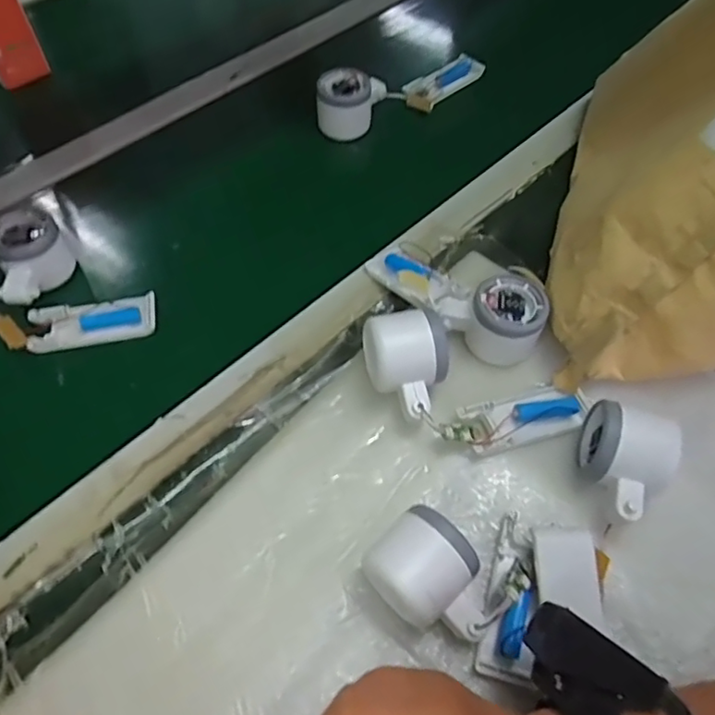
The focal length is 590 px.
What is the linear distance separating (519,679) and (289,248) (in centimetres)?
53.1

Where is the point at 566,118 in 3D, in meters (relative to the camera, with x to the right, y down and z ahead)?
(0.226, -0.258, 0.639)

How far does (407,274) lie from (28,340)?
321 mm

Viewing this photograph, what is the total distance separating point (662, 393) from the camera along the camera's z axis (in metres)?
0.505

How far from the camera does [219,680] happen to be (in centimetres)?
36.9

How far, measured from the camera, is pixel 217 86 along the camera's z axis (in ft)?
2.270

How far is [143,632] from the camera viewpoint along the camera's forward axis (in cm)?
37.7

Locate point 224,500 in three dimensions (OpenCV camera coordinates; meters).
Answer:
(-0.097, 0.103, 0.429)

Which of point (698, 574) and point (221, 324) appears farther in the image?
point (221, 324)

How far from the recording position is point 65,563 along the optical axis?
40.3cm

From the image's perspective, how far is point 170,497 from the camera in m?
0.426

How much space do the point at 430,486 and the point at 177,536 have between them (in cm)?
18.3

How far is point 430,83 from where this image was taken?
69.8 centimetres

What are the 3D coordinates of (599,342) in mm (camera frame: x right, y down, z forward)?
(181, -11, 443)

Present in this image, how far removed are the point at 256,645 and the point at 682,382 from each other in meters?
0.389

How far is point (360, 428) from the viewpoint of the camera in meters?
0.448

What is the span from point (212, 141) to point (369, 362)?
0.401m

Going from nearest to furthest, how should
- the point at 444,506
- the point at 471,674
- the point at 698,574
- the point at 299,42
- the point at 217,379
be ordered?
1. the point at 471,674
2. the point at 444,506
3. the point at 217,379
4. the point at 698,574
5. the point at 299,42

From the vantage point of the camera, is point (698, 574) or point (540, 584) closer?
point (540, 584)

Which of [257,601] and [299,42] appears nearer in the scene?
[257,601]

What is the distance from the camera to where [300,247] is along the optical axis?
28.72 inches

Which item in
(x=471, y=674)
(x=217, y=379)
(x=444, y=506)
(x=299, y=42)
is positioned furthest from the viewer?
(x=299, y=42)

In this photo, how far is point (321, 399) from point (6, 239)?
1.008 ft
